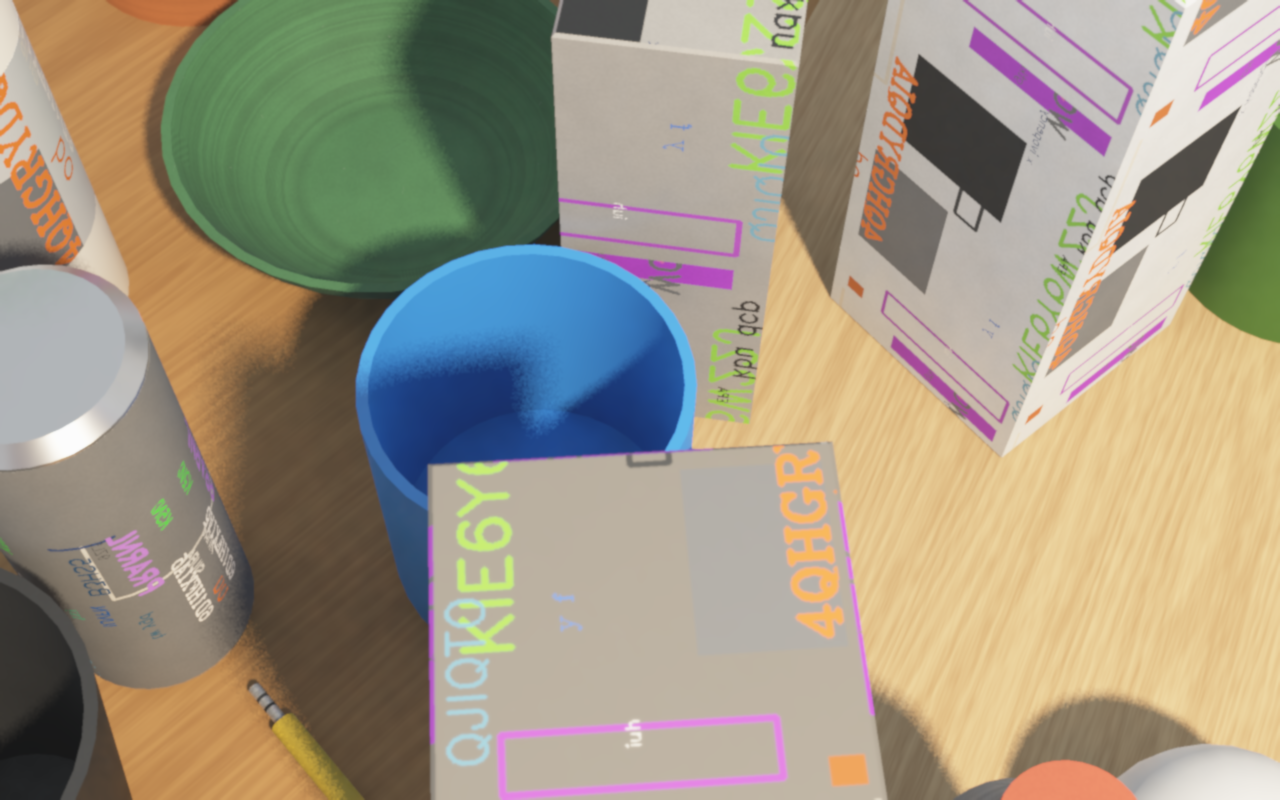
**Question:** Measure how much further back the plug at (306, 750) is relative to the can at (111, 485). (in mm) Answer in JSON.
**Answer:** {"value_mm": 77}

**Question:** Estimate the camera's range to the spot at pixel (596, 414). (in mm) Answer in JSON.
**Answer:** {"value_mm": 500}

**Question:** Estimate depth: the spot at pixel (258, 241). (in mm) Answer in JSON.
**Answer:** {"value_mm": 521}

**Question:** how far is it the box at (681, 162) to the can at (111, 485)
(in mm) Answer in JSON.
**Answer:** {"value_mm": 153}

**Question:** Estimate the camera's range to the bowl at (366, 136). (in mm) Answer in JSON.
**Answer:** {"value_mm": 560}

